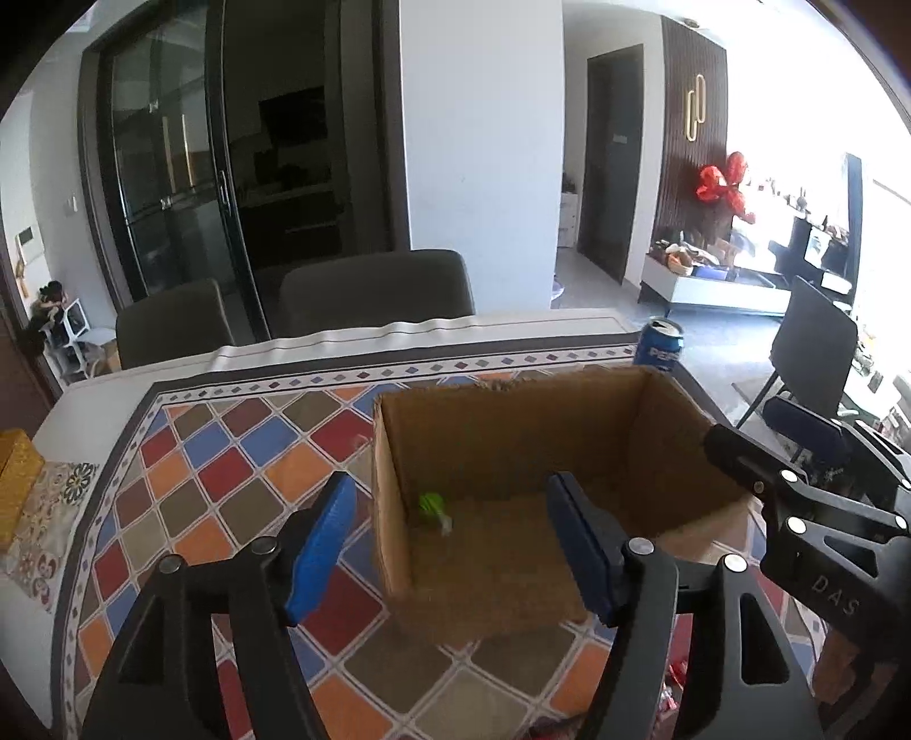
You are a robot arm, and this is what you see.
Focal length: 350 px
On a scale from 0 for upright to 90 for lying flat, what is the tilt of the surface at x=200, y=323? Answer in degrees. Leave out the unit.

25

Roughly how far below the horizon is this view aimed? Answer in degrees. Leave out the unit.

37

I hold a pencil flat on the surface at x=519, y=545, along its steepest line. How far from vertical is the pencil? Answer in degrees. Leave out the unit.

88

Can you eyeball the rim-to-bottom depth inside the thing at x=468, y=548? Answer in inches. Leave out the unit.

5.6

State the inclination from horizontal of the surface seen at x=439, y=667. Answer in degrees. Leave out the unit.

0

